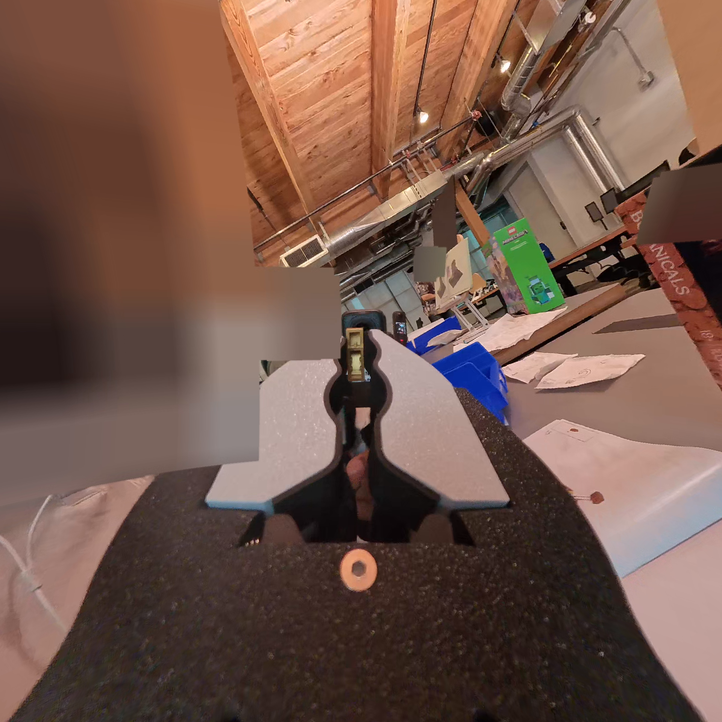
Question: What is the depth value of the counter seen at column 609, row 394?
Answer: Roughly 364 mm

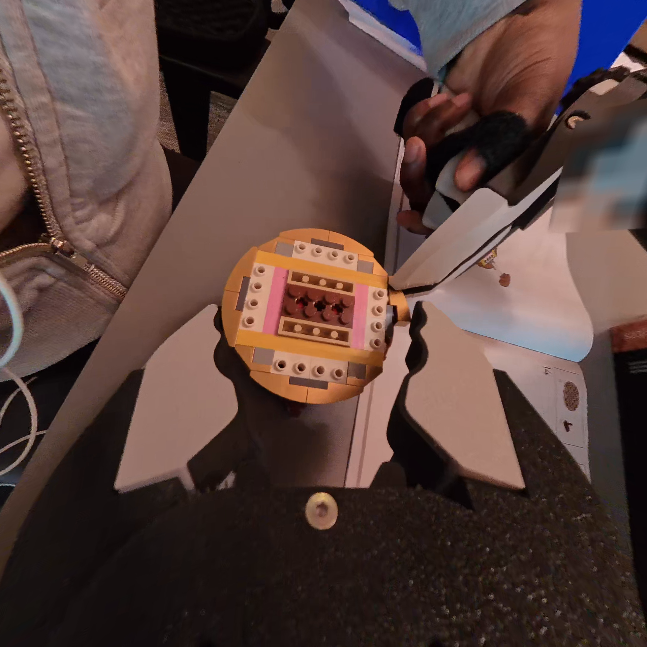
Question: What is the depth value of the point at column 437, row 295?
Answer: Roughly 209 mm

